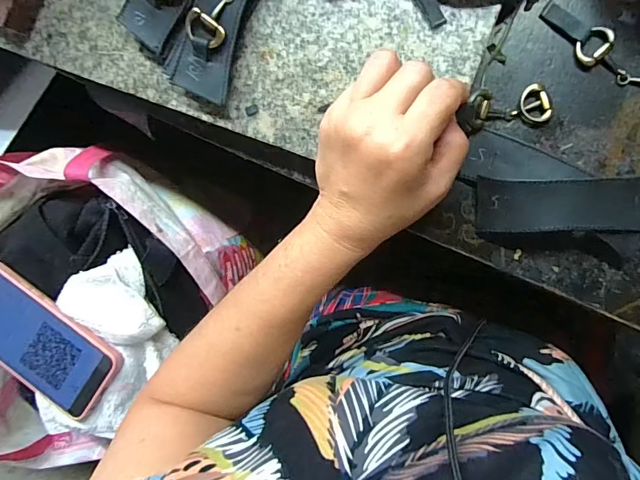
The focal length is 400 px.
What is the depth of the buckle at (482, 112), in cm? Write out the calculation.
Edges: (457, 114), (552, 103)
Real size ≈ 6.5 cm
Size in the image = √((552 − 457)² + (114 − 103)²) = 96 px
Distance from the camera = focal length × real size / size in the image = 400 × 6.5 / 96 = 27.1 cm
